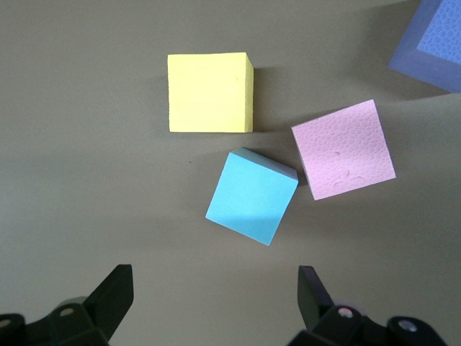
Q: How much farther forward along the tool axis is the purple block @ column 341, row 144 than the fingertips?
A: 1.8 inches
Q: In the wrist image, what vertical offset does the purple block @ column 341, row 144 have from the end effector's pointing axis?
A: 3.2 inches up
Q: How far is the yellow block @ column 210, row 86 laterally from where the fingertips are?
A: 0.3 inches left
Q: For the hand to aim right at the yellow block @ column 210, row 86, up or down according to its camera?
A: Up
